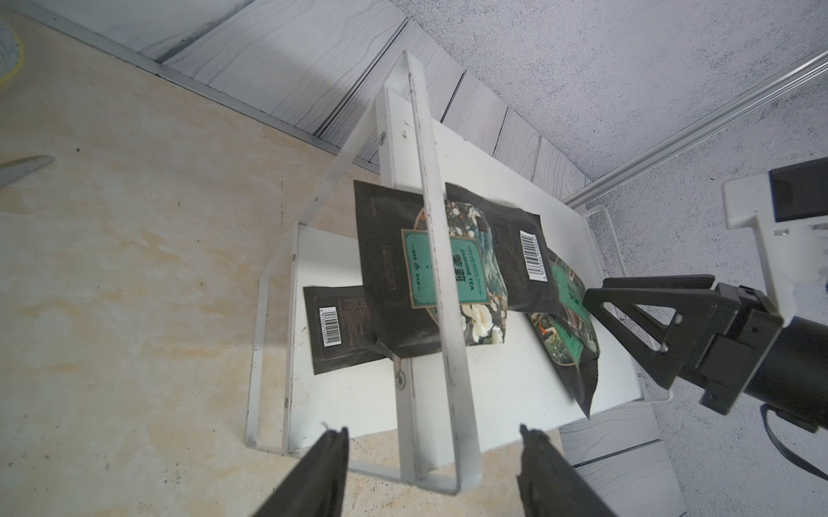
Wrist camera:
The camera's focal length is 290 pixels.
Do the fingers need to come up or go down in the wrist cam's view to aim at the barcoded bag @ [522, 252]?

Up

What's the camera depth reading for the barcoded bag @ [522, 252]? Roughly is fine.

Around 8in

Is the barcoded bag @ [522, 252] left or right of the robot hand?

Right

